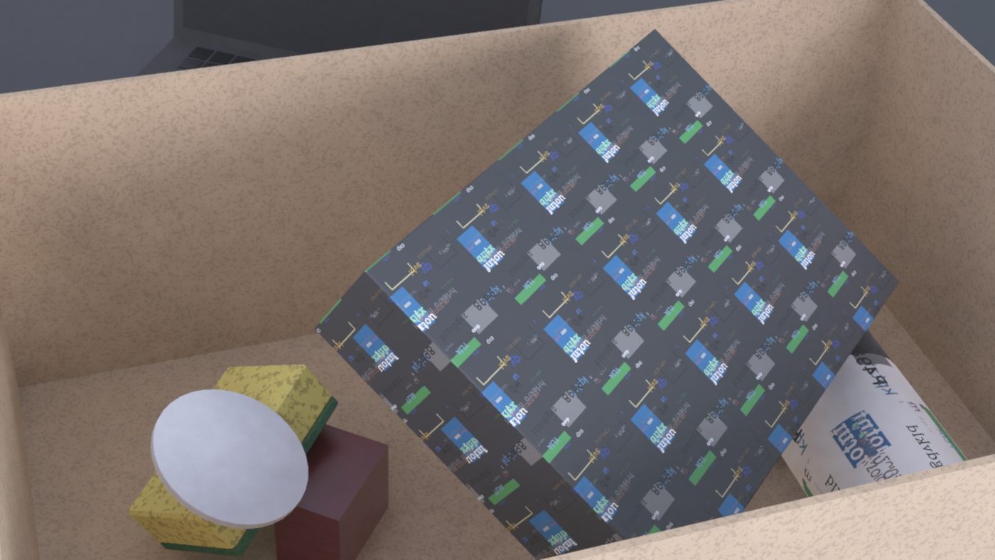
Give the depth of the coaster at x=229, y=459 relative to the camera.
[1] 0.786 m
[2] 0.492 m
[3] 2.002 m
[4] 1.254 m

1

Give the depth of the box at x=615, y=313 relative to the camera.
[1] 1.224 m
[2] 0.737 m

2

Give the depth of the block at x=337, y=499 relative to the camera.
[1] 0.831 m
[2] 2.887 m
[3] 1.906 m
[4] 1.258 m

1

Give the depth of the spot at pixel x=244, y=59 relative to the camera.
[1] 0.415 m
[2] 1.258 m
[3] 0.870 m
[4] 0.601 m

2

